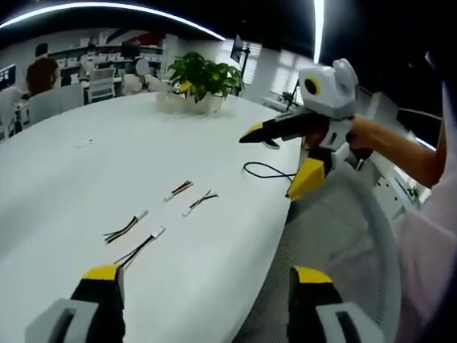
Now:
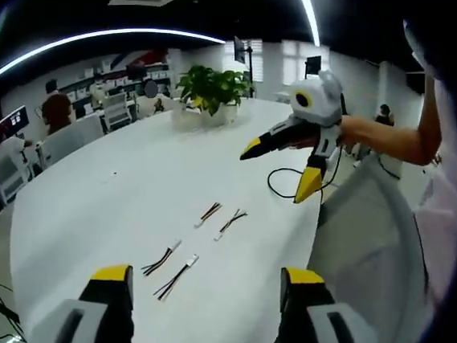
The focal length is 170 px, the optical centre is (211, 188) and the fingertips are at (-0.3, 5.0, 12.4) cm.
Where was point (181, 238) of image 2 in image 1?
[148, 209]
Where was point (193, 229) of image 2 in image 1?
[162, 202]
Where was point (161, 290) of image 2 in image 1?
[124, 259]
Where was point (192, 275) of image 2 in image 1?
[157, 246]
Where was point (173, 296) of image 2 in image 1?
[135, 267]
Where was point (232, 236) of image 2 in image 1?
[201, 214]
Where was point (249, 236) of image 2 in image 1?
[218, 217]
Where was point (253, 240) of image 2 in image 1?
[222, 221]
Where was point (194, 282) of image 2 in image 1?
[159, 254]
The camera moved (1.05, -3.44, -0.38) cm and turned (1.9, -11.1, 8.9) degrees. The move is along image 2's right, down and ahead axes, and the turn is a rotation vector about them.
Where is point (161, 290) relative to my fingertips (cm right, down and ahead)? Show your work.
In image 1: (124, 259)
Lens distortion: too large to triangulate
Estimated depth ≈ 22.3 cm
Right of the camera ≈ -7.7 cm
Down from the camera ≈ 16.0 cm
Offset = (right, down, depth) - fingertips = (-7.7, 16.0, 22.3) - (-0.3, 5.0, 12.4) = (-7.4, 11.0, 9.9) cm
If I closed now, would that point be between the fingertips? no
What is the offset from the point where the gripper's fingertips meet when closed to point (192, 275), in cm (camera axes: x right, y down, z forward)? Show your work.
In image 1: (157, 246)
Lens distortion: too large to triangulate
Estimated depth ≈ 24.6 cm
Right of the camera ≈ -3.0 cm
Down from the camera ≈ 13.9 cm
Offset = (right, down, depth) - fingertips = (-3.0, 13.9, 24.6) - (-0.3, 5.0, 12.4) = (-2.7, 8.9, 12.2) cm
If I closed now, would that point be between the fingertips? no
